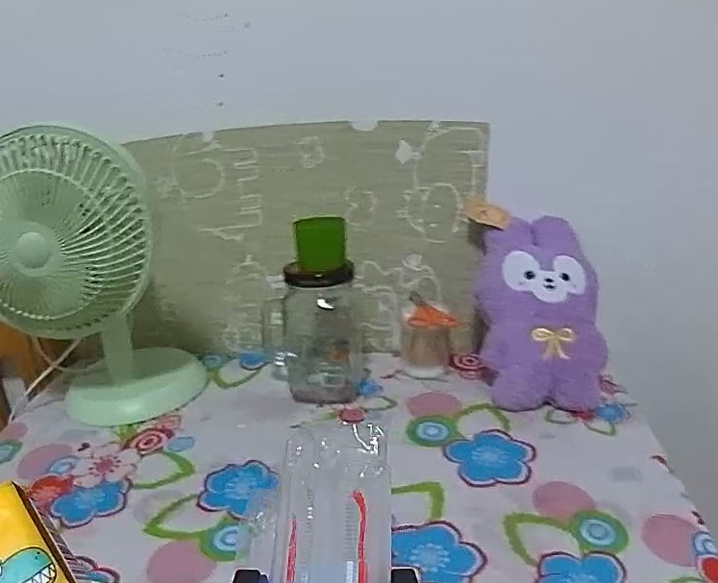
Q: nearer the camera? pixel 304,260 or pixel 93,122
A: pixel 304,260
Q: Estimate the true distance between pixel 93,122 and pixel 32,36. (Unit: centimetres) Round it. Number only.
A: 16
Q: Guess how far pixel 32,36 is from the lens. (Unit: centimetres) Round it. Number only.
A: 64
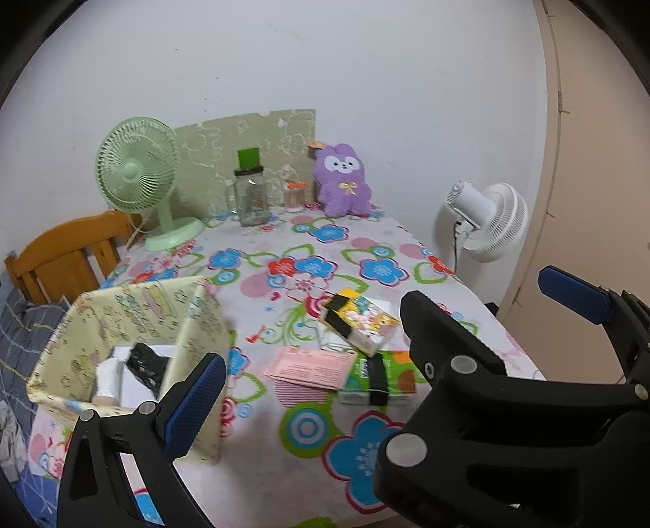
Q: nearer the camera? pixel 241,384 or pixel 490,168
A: pixel 241,384
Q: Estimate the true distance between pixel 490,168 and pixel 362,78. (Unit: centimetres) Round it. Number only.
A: 61
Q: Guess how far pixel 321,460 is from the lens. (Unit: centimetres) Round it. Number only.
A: 17
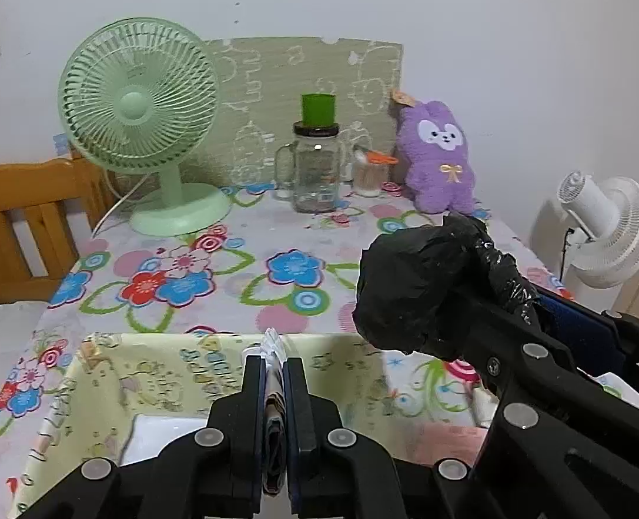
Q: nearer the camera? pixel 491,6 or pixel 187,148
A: pixel 187,148
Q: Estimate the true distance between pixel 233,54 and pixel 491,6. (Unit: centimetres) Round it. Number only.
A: 54
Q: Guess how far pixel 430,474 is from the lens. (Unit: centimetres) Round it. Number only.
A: 7
